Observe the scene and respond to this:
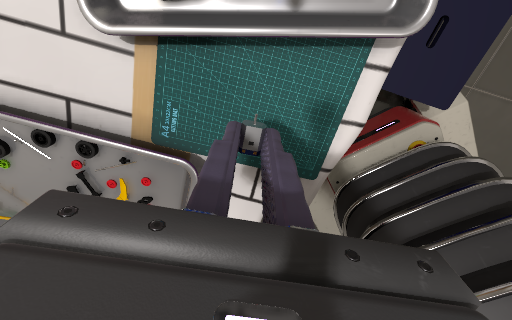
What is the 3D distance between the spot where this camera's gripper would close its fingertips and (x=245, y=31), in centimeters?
10.0

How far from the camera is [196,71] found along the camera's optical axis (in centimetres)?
27.2

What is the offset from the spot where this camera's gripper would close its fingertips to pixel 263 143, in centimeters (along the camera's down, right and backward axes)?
(0.5, 1.0, 1.0)

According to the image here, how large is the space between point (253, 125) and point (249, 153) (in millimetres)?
23

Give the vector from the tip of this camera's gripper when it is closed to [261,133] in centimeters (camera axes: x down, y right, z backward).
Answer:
(-0.3, 0.8, 1.2)

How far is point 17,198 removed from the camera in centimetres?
35.1

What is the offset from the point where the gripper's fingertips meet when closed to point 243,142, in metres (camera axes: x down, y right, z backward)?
(0.004, -0.006, 0.009)

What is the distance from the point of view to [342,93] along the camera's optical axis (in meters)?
0.28

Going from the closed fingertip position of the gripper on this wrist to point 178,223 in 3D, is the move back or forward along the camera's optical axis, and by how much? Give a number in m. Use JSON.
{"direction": "back", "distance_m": 0.135}

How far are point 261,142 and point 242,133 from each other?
0.02 m

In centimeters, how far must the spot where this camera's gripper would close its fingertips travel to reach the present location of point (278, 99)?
9.8

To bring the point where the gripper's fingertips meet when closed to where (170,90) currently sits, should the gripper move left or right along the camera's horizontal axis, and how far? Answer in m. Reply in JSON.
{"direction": "left", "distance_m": 0.094}

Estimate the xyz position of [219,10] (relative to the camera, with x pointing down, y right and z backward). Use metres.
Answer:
(-0.148, -0.036, -0.245)

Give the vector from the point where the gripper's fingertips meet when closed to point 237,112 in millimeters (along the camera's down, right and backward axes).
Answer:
(-38, -18, -85)

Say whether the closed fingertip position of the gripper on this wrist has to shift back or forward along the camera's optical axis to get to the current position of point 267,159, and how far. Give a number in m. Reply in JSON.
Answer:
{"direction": "back", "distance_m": 0.051}

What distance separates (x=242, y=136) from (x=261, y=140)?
0.02m

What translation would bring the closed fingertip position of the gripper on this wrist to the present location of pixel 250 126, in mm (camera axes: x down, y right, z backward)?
(-8, -1, 15)

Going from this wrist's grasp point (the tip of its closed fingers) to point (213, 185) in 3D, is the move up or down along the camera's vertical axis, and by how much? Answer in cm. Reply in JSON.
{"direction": "down", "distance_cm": 3.0}

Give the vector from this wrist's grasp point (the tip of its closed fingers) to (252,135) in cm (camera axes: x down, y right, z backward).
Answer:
(-0.1, 0.1, 1.1)

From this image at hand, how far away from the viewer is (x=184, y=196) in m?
0.33
